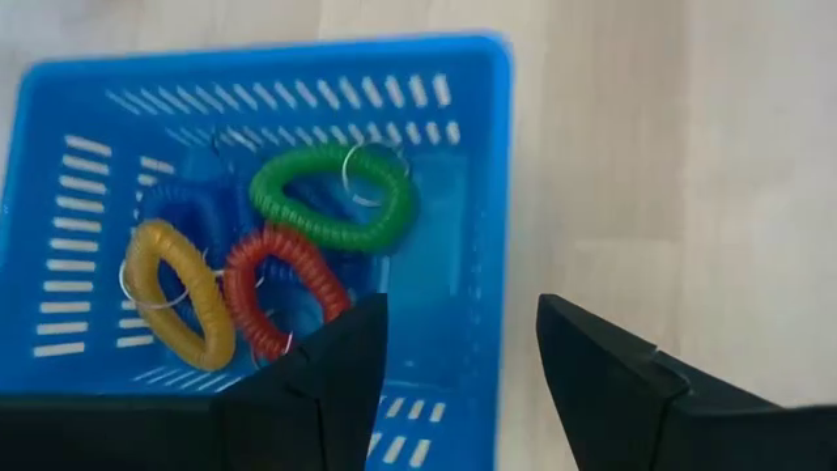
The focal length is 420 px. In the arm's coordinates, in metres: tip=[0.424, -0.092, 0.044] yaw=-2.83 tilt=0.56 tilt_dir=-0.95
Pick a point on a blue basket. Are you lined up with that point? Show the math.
Blue basket: at (120, 117)
Going straight down, the gripper lands at: (474, 314)
Gap right in the image ≈ -0.122 m
Gap up in the image ≈ 0.070 m
Image right, in the arm's axes = (cos(yaw), sin(yaw)) = (cos(-2.83), sin(-2.83)) = (-0.952, -0.307)
Image up, in the arm's axes = (-sin(yaw), cos(yaw)) = (0.307, -0.952)
Move = gap right × image right + gap up × image up = -0.122 × (-0.952, -0.307) + 0.070 × (0.307, -0.952) = (0.138, -0.029) m
New position = tip + move = (0.424, -0.092) + (0.138, -0.029) = (0.562, -0.121) m
Distance to move = √(0.138² + (-0.029)²) = 0.141 m
Lined up (within 0.02 m)? 0.141 ≥ 0.02, so no
